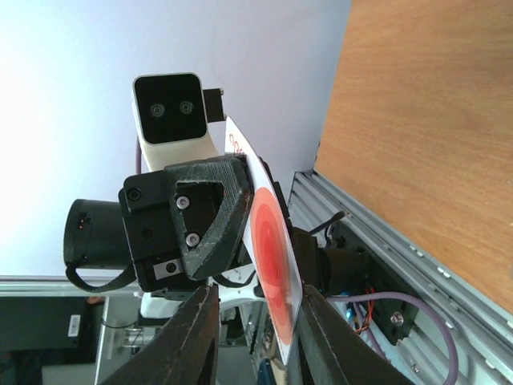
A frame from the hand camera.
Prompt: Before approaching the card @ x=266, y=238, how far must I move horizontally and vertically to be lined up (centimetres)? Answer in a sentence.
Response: For a straight-on approach to the card @ x=266, y=238, shift the end effector 0.4 cm to the right and 0.5 cm up.

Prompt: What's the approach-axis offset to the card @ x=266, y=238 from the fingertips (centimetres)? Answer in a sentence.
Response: Projected onto the approach axis, the distance from the fingertips to the card @ x=266, y=238 comes to 2.7 cm.

